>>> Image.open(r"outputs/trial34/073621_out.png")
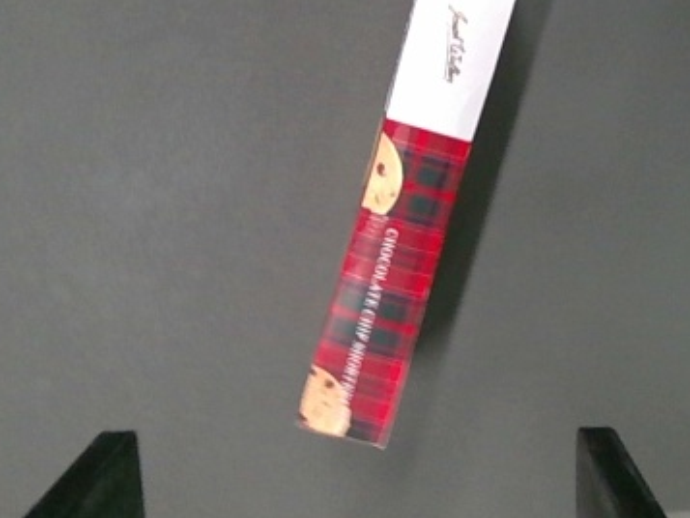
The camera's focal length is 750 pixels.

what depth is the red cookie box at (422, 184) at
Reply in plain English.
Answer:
The estimated depth of the red cookie box at (422, 184) from the camera is 0.314 meters.
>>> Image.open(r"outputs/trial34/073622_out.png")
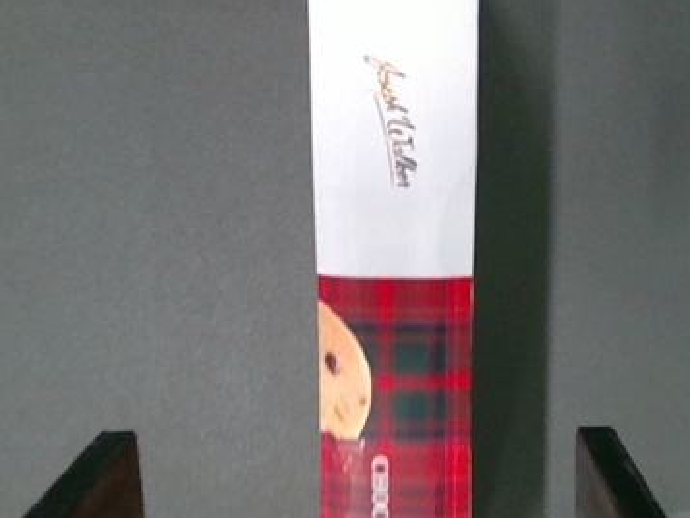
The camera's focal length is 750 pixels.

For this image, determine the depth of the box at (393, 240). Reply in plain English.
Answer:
In camera coordinates, the box at (393, 240) has a depth of 0.176 meters.
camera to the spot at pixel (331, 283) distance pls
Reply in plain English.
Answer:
From where the picture was taken, the spot at pixel (331, 283) is about 0.180 meters away.
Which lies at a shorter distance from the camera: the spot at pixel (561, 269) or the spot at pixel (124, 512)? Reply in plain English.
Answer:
Out of the spot at pixel (561, 269) and the spot at pixel (124, 512), closest to the camera is the spot at pixel (124, 512).
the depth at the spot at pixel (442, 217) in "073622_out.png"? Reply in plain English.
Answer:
The spot at pixel (442, 217) in "073622_out.png" sits 0.174 meters from the camera.
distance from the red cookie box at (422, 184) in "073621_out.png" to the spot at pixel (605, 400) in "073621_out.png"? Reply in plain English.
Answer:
Between the red cookie box at (422, 184) in "073621_out.png" and the spot at pixel (605, 400) in "073621_out.png", the distance is 0.192 meters.
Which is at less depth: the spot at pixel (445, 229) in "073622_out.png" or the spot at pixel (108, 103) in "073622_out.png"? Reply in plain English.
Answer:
Of the spot at pixel (445, 229) in "073622_out.png" and the spot at pixel (108, 103) in "073622_out.png", nearest the camera position is the spot at pixel (445, 229) in "073622_out.png".
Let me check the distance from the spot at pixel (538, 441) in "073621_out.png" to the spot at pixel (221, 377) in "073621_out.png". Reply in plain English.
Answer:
Measured in 3D, the distance from the spot at pixel (538, 441) in "073621_out.png" to the spot at pixel (221, 377) in "073621_out.png" is 0.181 meters.
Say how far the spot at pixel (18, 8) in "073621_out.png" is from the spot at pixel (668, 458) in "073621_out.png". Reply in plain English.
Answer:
Measured in 3D, the distance from the spot at pixel (18, 8) in "073621_out.png" to the spot at pixel (668, 458) in "073621_out.png" is 0.430 meters.
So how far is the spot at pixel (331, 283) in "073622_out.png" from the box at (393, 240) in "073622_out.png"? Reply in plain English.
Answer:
From the spot at pixel (331, 283) in "073622_out.png" to the box at (393, 240) in "073622_out.png" it is 0.018 meters.
